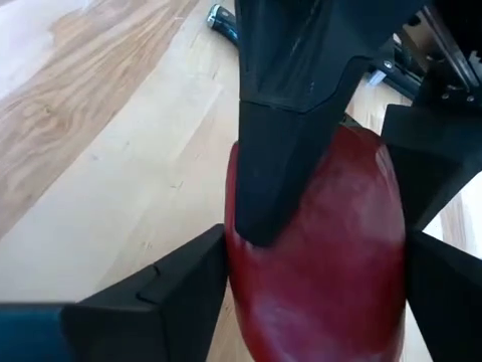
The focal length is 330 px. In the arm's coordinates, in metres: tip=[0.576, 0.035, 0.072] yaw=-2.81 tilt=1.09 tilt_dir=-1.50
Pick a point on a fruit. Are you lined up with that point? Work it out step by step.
Fruit: at (318, 241)
Going straight down, the gripper lands at: (314, 238)
Gap right in the picture ≈ -0.011 m
Gap up in the picture ≈ -0.012 m
Picture right, in the arm's axes = (cos(yaw), sin(yaw)) = (cos(-2.81), sin(-2.81)) = (-0.946, -0.326)
Picture up, in the arm's axes = (-sin(yaw), cos(yaw)) = (0.326, -0.946)
Move = gap right · picture right + gap up · picture up = -0.011 · (-0.946, -0.326) + (-0.012) · (0.326, -0.946) = (0.006, 0.015) m
Target = tip + move = (0.576, 0.035) + (0.006, 0.015) = (0.582, 0.050) m
Distance to move = √(0.006² + 0.015²) = 0.016 m
Lined up (within 0.02 m)? 0.016 < 0.02, so yes
